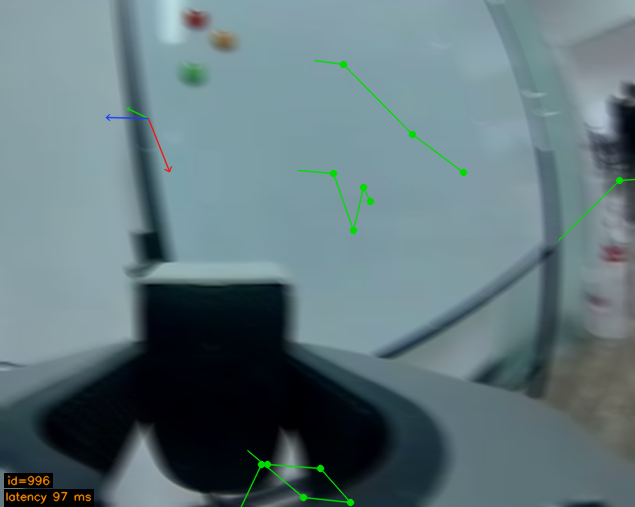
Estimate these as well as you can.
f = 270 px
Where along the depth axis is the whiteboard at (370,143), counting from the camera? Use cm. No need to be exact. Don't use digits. Forty-nine centimetres
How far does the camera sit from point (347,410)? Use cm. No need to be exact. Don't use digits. Eight centimetres
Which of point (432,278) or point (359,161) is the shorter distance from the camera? Point (359,161)
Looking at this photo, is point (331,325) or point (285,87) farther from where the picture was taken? Point (331,325)
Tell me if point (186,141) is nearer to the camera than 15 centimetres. No
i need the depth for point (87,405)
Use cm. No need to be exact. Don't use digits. Six centimetres
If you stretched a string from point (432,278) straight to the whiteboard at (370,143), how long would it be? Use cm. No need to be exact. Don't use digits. Thirty-one centimetres
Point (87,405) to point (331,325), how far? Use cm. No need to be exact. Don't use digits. Forty-four centimetres
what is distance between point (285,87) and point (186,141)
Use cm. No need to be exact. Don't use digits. Nineteen centimetres
